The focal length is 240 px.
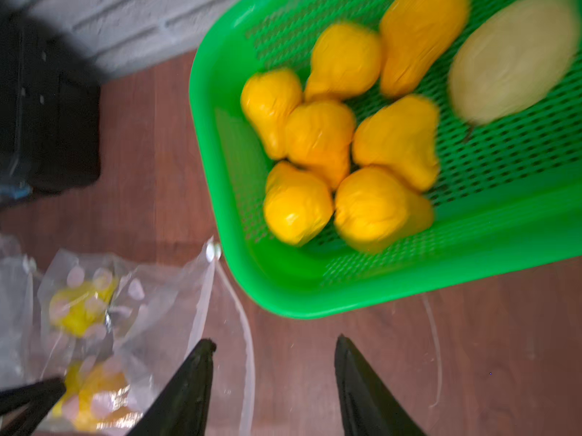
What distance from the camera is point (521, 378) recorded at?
8.82 inches

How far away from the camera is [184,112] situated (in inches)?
13.50

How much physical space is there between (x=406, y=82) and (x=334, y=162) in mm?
99

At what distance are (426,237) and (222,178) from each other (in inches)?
7.29

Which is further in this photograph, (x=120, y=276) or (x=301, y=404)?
(x=120, y=276)

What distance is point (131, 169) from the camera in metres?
0.36

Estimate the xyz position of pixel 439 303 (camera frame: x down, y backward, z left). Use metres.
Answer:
(0.076, -0.243, -0.141)

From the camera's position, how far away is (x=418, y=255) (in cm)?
18.6

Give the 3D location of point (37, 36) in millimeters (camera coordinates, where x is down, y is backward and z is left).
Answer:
(-243, -324, 363)

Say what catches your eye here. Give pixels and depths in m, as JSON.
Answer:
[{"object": "green basket", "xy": [430, 283], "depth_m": 0.159}]

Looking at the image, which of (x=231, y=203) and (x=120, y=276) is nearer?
(x=231, y=203)

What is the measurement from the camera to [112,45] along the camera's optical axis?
1.259 ft

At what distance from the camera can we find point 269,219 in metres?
0.23

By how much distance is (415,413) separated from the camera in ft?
0.80

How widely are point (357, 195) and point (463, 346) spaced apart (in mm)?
166

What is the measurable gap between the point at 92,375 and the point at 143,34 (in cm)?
47.9

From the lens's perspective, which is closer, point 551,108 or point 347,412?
point 347,412

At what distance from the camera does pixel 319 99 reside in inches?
10.00
